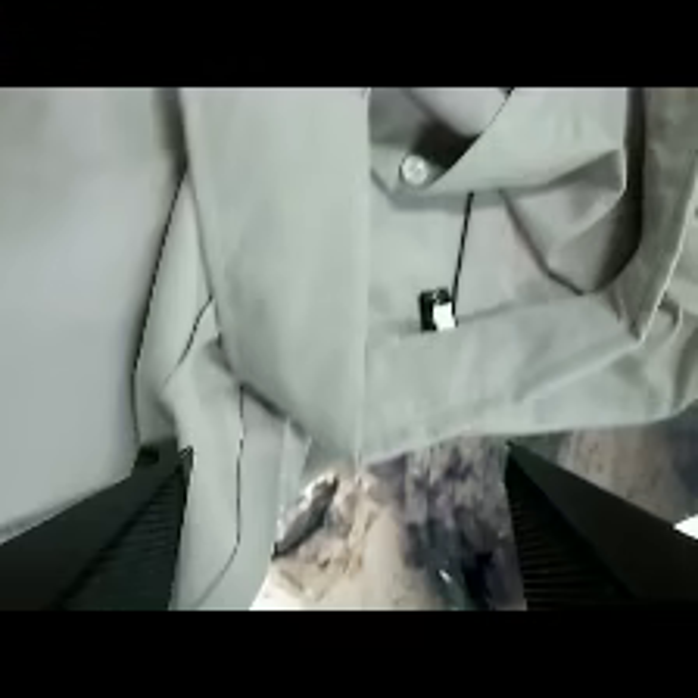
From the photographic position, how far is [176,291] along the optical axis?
258 mm

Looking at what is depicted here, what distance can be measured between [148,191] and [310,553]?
15.9 centimetres

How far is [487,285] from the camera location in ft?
1.147

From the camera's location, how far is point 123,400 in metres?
0.265

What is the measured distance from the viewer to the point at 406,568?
331 mm

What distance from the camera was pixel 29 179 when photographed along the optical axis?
25.3 centimetres

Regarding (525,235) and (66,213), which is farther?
(525,235)

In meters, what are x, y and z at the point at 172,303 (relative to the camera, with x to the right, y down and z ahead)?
(-0.053, -0.019, 0.257)

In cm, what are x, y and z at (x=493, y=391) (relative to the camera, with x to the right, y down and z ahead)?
(7.5, 1.4, 33.8)

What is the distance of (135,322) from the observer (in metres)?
0.266

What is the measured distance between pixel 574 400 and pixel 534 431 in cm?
2.7

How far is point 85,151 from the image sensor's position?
261 mm

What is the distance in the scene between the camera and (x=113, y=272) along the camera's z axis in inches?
10.33

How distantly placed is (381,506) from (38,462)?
14.5cm

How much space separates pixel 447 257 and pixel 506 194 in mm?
43

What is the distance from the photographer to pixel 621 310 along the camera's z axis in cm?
36.1

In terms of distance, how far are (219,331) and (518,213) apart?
0.535 feet

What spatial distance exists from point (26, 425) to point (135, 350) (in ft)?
0.145

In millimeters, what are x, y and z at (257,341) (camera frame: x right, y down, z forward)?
(-25, -7, 269)
